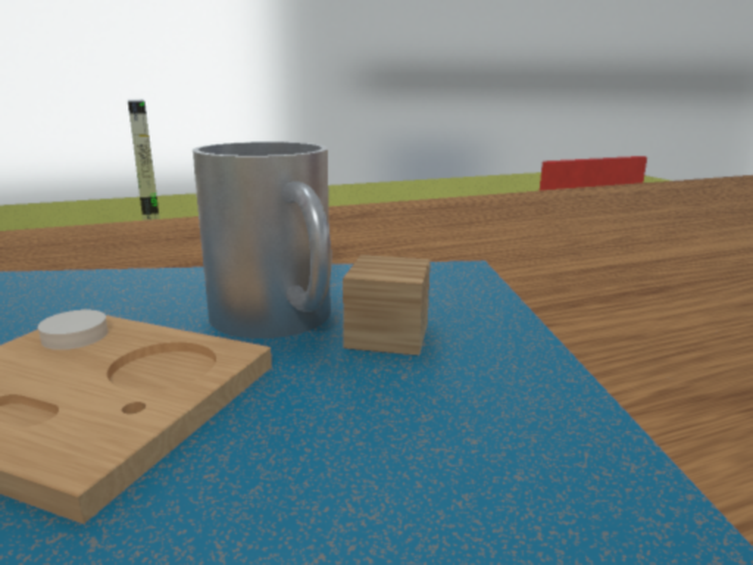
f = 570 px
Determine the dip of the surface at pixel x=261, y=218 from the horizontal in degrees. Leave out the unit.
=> 90
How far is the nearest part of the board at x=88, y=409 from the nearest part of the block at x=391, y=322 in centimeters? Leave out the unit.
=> 3.9
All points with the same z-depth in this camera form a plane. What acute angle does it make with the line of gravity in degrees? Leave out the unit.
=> 20
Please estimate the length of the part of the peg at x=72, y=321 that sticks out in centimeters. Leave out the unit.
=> 0.8
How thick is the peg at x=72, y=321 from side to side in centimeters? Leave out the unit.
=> 3.0
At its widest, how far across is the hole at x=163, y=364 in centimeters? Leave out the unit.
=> 4.6
